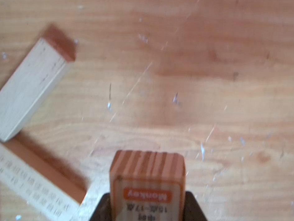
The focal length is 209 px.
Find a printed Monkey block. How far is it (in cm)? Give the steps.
Location: (147, 212)
Endpoints: (111, 212), (183, 212)
Size in the image = 183 − 111 = 72 px
Physical size ≈ 2.8 cm
Depth = focal length × physical size / size in the image = 209 × 2.8 / 72 = 8.1 cm
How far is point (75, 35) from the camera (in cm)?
15.9
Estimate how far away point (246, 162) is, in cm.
16.3
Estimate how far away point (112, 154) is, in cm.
16.8
